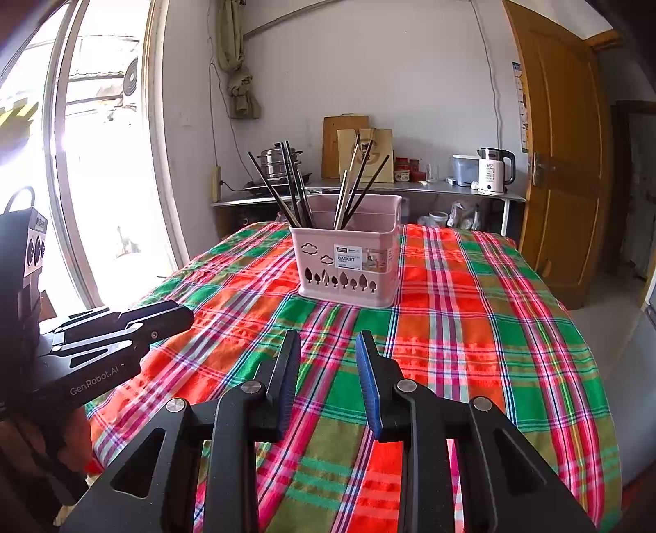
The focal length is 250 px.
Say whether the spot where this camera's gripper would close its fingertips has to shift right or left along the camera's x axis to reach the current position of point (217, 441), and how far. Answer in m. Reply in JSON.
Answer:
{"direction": "left", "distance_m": 0.030}

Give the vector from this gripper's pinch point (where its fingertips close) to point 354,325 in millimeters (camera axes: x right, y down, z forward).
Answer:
(35, 27, 186)

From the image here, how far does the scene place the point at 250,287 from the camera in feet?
1.371

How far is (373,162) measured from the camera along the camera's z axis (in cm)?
130.7

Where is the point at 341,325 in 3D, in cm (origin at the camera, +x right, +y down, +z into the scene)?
(2.0, 6.4, 31.6)

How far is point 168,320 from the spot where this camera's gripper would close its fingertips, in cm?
11.1

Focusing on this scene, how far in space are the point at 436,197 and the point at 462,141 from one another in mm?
434

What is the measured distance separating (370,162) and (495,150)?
0.704m

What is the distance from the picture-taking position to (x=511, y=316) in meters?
0.281

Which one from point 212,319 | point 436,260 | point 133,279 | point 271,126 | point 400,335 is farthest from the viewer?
point 133,279

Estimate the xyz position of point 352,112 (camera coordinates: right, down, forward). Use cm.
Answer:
(17.6, -107.9, 142.6)

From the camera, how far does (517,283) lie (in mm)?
352

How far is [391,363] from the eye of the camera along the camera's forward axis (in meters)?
0.094

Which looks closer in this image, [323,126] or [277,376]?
[277,376]

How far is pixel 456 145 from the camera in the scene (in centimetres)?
131.0

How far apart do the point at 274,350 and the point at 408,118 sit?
1.630 meters

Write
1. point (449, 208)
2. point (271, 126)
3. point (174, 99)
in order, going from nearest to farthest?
point (174, 99) → point (449, 208) → point (271, 126)

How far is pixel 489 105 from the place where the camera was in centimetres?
109.6

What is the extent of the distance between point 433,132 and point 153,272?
9.120 ft

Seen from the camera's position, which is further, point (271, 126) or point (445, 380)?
point (271, 126)

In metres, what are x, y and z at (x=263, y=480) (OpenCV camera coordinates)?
(-0.050, 0.164, 0.147)

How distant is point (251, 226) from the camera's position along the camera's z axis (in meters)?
0.755

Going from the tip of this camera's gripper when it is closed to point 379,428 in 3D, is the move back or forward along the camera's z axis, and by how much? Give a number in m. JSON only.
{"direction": "back", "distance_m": 0.064}

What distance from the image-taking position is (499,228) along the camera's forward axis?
1.341 m

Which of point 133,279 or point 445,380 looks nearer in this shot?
point 445,380

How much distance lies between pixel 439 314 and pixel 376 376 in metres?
0.261

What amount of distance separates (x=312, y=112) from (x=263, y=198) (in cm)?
75.2
